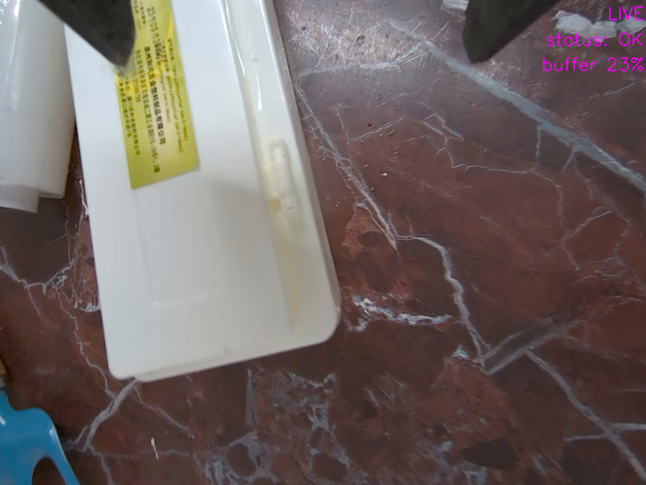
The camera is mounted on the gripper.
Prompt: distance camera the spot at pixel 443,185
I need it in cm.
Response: 20.1cm

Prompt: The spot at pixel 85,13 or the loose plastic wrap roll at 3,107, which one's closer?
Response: the spot at pixel 85,13

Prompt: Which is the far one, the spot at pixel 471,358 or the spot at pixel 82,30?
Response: the spot at pixel 471,358

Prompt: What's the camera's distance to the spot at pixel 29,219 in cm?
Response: 23.9cm

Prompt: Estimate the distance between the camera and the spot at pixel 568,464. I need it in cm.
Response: 18.4cm

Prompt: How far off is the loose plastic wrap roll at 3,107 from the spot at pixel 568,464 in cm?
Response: 36.2cm

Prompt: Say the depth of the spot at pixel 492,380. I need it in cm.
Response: 19.1cm

